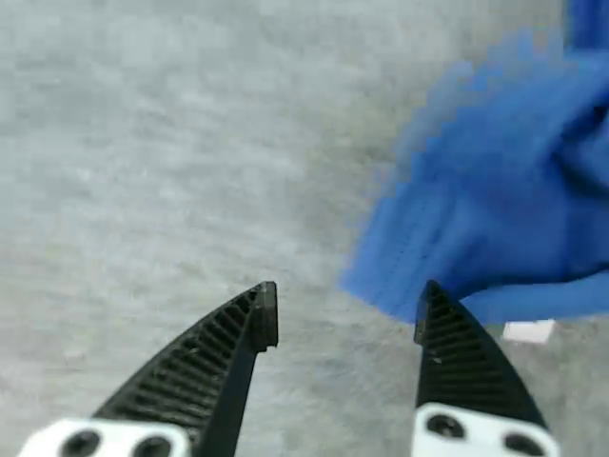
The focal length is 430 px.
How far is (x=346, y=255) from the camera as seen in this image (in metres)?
0.15

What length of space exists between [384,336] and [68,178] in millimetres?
120

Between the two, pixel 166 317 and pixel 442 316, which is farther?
pixel 166 317

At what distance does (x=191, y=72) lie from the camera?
0.13 metres

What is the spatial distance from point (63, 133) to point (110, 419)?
3.57 inches

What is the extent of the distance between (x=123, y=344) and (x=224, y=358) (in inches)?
3.19

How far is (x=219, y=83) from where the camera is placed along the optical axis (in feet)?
0.42

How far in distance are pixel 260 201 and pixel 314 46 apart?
4.9 centimetres

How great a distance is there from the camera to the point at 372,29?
12.3cm

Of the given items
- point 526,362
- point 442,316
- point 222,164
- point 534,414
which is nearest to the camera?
point 534,414

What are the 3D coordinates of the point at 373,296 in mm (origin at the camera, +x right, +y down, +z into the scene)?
(28, 26, 153)

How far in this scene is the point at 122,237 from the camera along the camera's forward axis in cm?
14.4

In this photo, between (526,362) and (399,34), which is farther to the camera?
(526,362)

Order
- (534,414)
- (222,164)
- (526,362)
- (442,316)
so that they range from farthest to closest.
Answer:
(526,362) > (222,164) > (442,316) > (534,414)

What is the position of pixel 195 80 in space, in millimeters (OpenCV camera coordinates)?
(-29, -42, 128)

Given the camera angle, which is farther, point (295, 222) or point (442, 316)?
point (295, 222)

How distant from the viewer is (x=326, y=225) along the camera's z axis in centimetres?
14.4

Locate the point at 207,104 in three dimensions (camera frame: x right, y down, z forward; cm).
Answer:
(-2.6, -3.6, 13.0)

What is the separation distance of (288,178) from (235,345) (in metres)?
0.06

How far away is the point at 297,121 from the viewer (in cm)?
13.2

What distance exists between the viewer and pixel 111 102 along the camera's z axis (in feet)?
0.42

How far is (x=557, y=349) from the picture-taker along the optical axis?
6.37 inches

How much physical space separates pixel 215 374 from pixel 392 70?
0.315 ft
